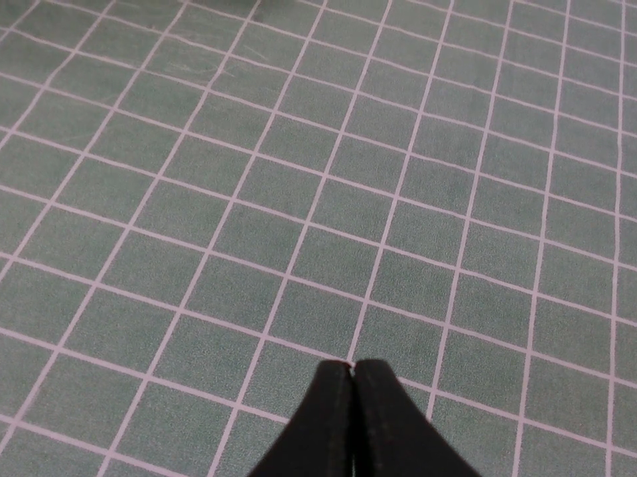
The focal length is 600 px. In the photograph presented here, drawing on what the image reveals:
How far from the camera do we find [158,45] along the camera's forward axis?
43.8 cm

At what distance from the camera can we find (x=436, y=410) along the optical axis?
31.4 cm

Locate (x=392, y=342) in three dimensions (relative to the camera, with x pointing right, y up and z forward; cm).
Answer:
(4.1, -5.8, 33.3)

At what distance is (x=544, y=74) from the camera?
468 millimetres

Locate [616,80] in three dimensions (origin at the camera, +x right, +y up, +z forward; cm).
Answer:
(23.5, 12.5, 47.4)

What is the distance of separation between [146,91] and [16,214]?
0.393 feet

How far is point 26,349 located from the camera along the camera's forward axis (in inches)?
12.16

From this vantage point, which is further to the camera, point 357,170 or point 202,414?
point 357,170

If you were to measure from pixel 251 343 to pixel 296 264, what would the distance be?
0.056 metres

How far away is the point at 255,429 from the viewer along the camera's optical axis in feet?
0.980

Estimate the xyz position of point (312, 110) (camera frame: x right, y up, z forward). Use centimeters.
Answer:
(-0.4, 8.9, 42.1)

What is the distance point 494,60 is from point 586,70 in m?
0.076

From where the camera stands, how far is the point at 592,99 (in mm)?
459

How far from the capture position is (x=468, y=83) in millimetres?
454

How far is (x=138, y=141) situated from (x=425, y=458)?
13.72 inches

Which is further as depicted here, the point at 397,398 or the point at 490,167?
the point at 490,167

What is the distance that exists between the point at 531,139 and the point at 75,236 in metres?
0.310

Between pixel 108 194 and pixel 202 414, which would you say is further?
pixel 108 194

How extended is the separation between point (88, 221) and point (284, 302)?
0.405 feet

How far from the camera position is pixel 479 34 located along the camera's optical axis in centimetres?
48.6

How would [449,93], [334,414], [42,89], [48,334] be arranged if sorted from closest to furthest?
1. [334,414]
2. [48,334]
3. [42,89]
4. [449,93]

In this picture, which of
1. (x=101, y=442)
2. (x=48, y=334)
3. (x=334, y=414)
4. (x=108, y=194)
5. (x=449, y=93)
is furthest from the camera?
(x=449, y=93)

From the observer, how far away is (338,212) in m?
0.376
